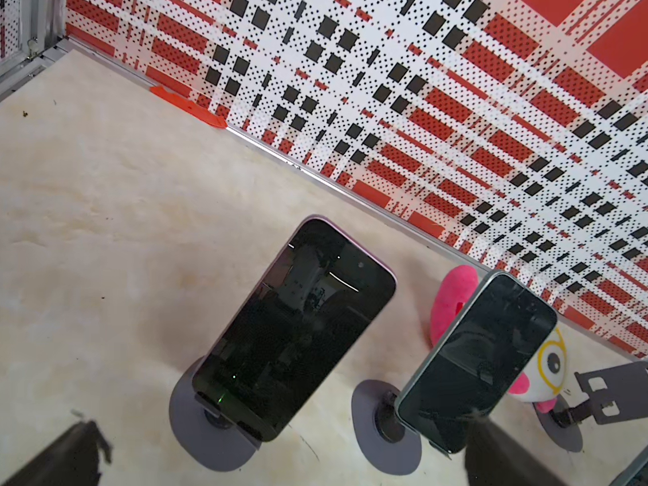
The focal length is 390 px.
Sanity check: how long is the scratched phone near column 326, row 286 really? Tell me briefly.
14.7 centimetres or so.
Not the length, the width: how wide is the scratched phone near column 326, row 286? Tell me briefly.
About 7.0 centimetres.
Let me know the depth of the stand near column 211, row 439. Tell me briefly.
Maybe 30.9 centimetres.
